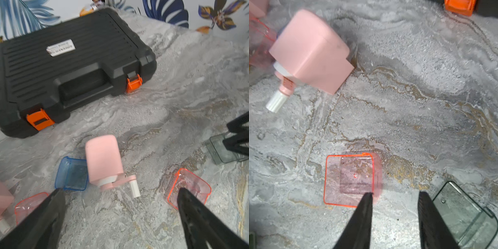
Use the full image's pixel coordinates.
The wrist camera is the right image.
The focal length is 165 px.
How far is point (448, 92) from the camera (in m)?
0.212
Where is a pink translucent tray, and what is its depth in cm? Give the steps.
Location: (351, 180)
Edges: (324, 180), (382, 180)
Span in pixels = 382 - 324 = 58 px
Real span ~ 8.0 cm
Depth = focal length * real span / span in pixels = 165 * 8.0 / 58 = 22.8 cm
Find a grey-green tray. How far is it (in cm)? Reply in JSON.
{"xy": [464, 216], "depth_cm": 18.2}
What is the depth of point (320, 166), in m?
0.226
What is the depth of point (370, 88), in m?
0.235
